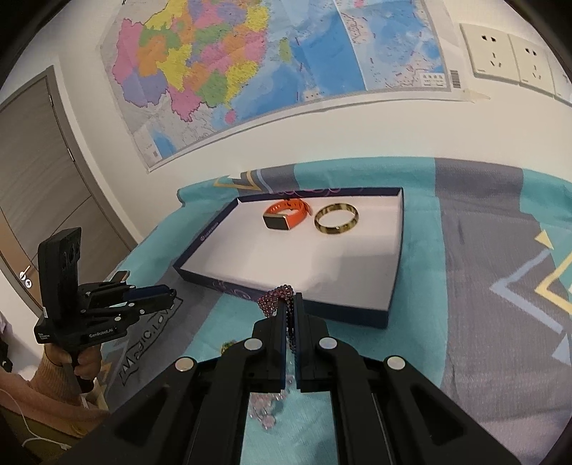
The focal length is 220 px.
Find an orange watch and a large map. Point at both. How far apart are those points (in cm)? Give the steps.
Orange watch: pixel (275, 220), depth ≈ 31.7 cm
Large map: pixel (193, 70), depth ≈ 32.8 cm
Gap in the image plane ≈ 39.5 cm
Depth gap = 32.8 - 31.7 = 1.1 cm
Distance = sqrt(gap in the image plane^2 + depth gap^2) = sqrt(39.5^2 + 1.1^2) = 39.5 cm
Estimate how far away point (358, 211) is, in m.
0.29
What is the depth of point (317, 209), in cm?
32.8
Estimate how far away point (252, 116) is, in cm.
37.4
